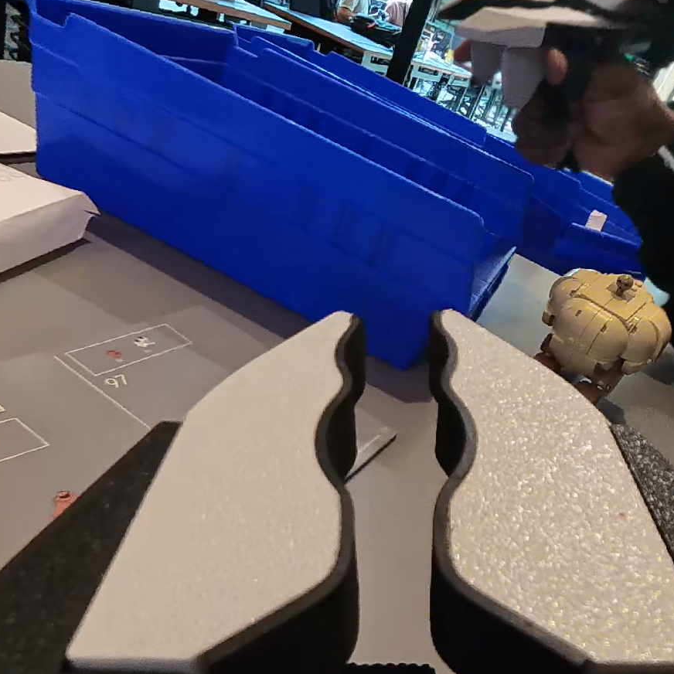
Question: how far is the point at <27, 373> from the point at <389, 314> in real life
A: 9.0 centimetres
B: 34.9 centimetres
C: 68.7 centimetres
D: 17.8 centimetres
Answer: D: 17.8 centimetres

Question: Is the point at <145, 614> in excess of 3 centimetres from the lens?
A: Yes
B: No
Answer: A: Yes

Question: Checking: how far is the point at <54, 534> from my camera right now?
A: 29.3 centimetres
B: 15.2 centimetres
C: 7.8 centimetres
Answer: C: 7.8 centimetres

Question: Camera distance of the point at <641, 195>?
A: 45.5 centimetres
B: 28.8 centimetres
Answer: A: 45.5 centimetres

Question: I need the actual distance from the point at <230, 102> to the point at <109, 186>, not the on-screen one.
A: 10.7 centimetres
B: 19.0 centimetres
Answer: A: 10.7 centimetres

